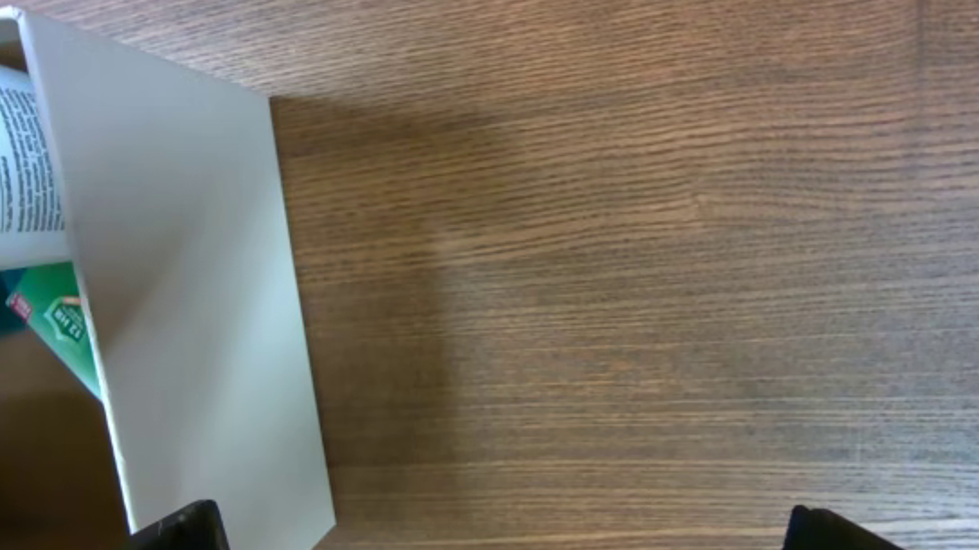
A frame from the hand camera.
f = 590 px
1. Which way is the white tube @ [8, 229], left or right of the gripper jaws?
Left
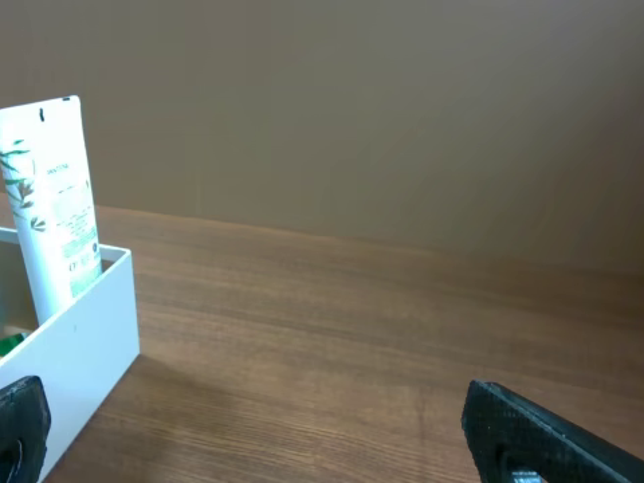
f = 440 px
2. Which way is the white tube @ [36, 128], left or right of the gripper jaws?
Left
